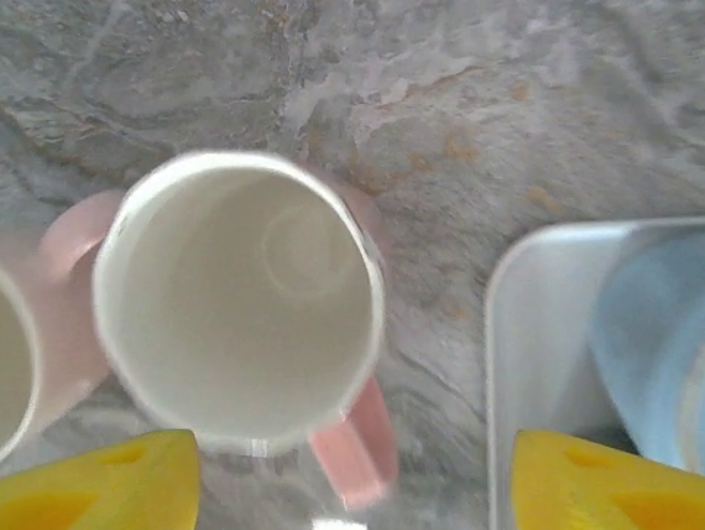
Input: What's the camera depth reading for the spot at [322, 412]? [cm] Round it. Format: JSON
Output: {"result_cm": 16}
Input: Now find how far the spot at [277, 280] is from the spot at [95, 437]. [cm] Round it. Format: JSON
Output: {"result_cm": 13}
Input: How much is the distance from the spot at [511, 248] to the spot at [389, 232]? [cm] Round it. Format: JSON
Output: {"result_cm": 5}
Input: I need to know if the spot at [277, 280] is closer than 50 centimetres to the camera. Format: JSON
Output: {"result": true}
